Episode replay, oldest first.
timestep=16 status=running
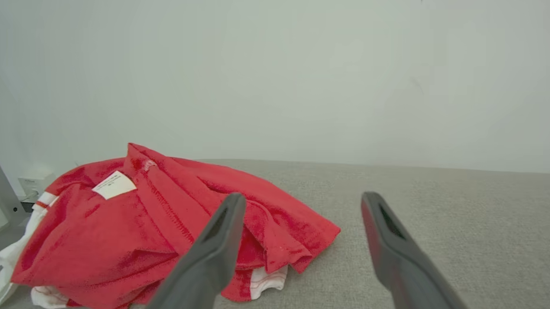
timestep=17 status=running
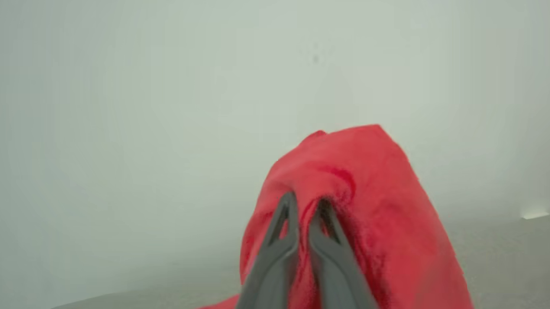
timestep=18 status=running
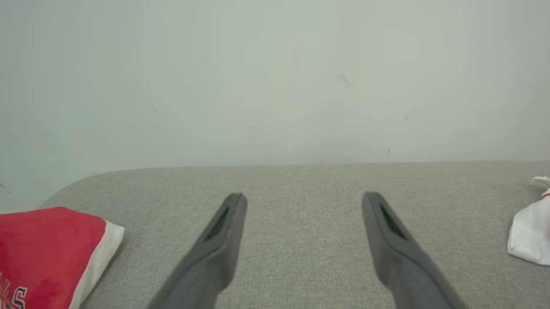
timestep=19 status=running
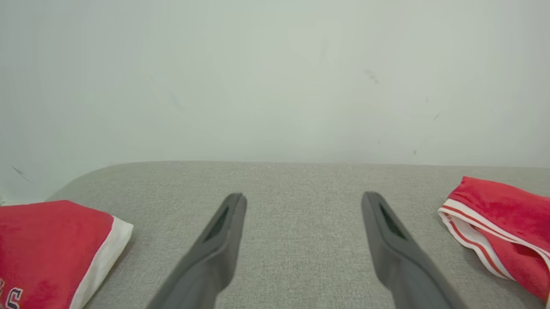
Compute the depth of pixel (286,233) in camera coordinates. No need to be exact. ~28 cm
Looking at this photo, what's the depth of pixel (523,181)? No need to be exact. ~37 cm
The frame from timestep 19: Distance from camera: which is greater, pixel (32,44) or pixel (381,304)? pixel (32,44)
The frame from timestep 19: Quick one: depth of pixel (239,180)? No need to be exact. ~39 cm
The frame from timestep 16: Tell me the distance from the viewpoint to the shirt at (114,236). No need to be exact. ~21 cm
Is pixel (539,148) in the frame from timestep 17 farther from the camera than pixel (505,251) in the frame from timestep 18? yes
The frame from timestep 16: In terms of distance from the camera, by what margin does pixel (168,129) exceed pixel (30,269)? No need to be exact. ~57 cm
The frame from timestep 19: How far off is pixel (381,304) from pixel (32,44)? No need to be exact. ~82 cm
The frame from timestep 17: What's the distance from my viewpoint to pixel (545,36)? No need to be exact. ~53 cm
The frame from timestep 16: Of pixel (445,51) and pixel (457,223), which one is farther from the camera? pixel (445,51)
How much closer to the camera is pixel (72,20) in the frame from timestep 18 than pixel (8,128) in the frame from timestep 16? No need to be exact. 24 cm
